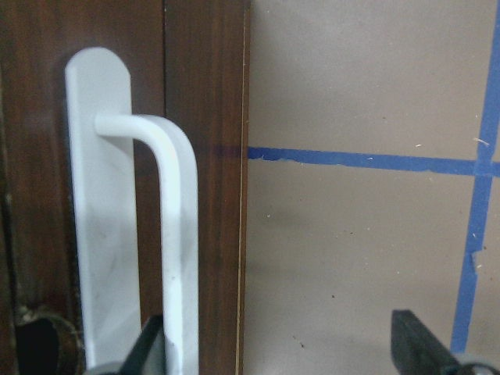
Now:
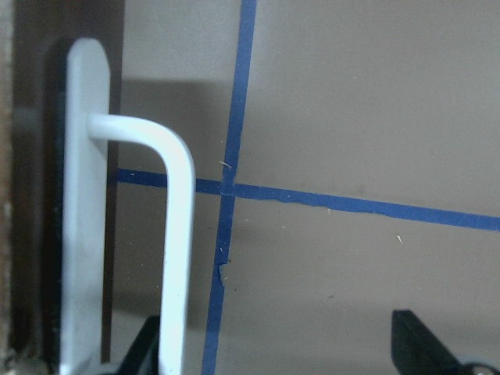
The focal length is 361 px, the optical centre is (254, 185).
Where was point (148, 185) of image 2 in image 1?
[390, 169]
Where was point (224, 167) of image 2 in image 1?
[479, 144]
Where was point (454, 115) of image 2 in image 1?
out of view
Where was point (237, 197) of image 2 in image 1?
[495, 177]
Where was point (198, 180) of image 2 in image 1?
[446, 159]
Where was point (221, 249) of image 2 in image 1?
[474, 235]
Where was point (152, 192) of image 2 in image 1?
[393, 177]
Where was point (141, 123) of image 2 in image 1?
moved
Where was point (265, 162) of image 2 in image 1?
out of view
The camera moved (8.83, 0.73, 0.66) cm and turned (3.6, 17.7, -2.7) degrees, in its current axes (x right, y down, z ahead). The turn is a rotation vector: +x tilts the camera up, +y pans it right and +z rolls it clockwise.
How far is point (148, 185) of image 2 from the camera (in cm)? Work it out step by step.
Same point in image 1: (390, 169)
Lens distortion: small
Corrected for the turn = (390, 169) rotated by (-3.6, -17.7, 2.7) degrees = (273, 196)
Disparity in x = 273 - 148 = 125 px
Pixels from centre = 273 - 254 = 19 px
Depth = (focal length · move right - pixels from centre · move ahead) / disparity = (361 · 8.83 - 19 · 0.66) / 125 = (3187.63 - 12.54) / 125 = 3175.09 / 125 = 25.4 cm
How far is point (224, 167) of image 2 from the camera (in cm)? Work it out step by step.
Same point in image 1: (479, 144)
Lens distortion: small
Corrected for the turn = (479, 144) rotated by (-3.6, -17.7, 2.7) degrees = (346, 178)
Disparity in x = 346 - 224 = 122 px
Pixels from centre = 346 - 254 = 92 px
Depth = (focal length · move right - pixels from centre · move ahead) / disparity = (361 · 8.83 - 92 · 0.66) / 122 = (3187.63 - 60.72) / 122 = 3126.91 / 122 = 25.6 cm
